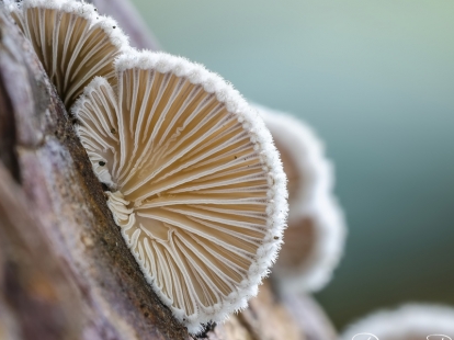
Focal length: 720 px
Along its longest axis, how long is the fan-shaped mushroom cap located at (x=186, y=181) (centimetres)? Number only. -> 1.9
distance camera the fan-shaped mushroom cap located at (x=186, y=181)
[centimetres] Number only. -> 4.9
